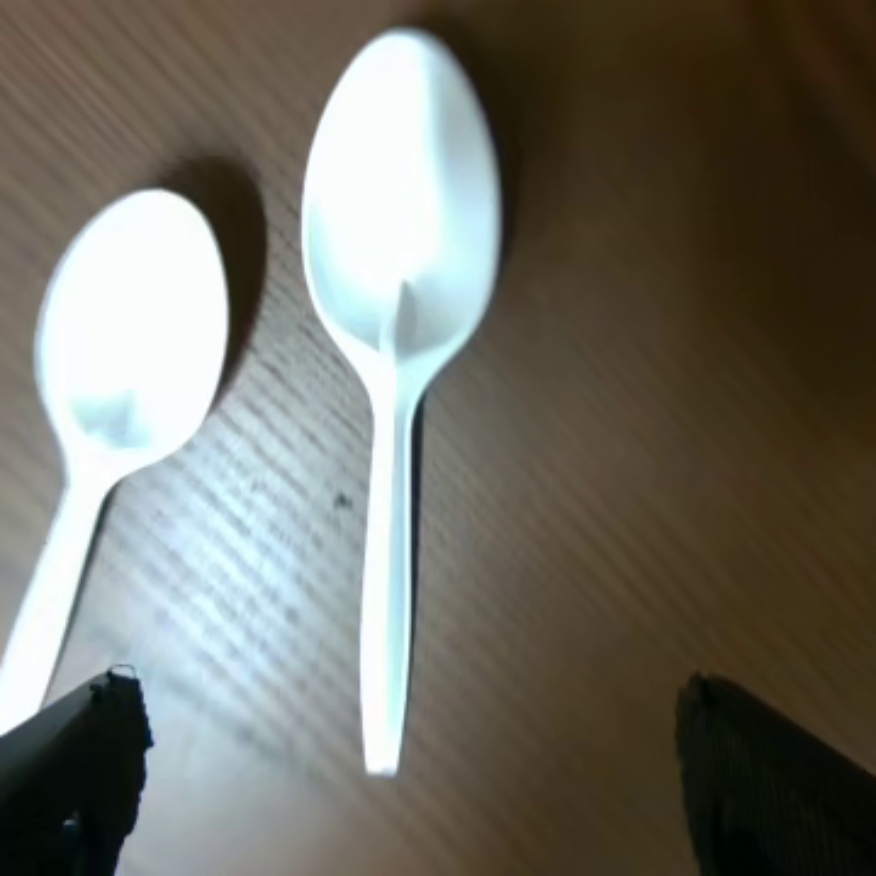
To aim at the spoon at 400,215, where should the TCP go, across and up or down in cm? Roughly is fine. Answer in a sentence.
Move 0cm right and 5cm up to align with the spoon at 400,215.
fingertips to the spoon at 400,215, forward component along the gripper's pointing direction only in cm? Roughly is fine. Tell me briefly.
Estimated 8cm.
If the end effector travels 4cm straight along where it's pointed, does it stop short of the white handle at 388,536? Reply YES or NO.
YES
